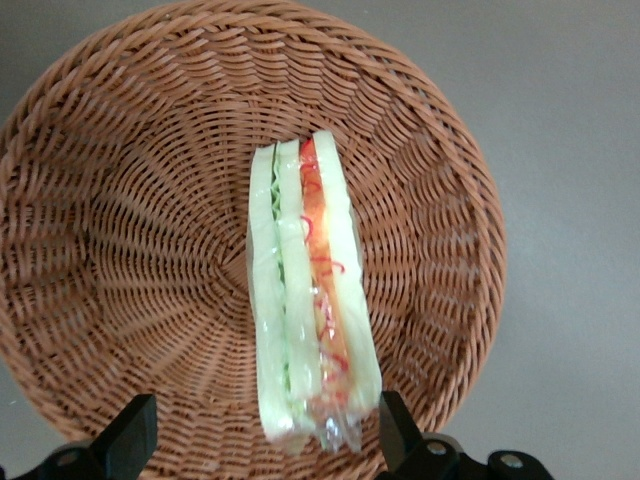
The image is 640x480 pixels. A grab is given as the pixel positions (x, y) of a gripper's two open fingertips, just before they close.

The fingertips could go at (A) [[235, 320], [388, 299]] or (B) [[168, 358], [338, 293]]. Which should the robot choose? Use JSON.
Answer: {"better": "A", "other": "finger_hits_object"}

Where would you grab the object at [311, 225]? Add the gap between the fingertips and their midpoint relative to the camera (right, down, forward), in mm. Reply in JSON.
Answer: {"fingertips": [[231, 288], [385, 267]], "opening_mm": 71, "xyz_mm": [-7, 15, 177]}

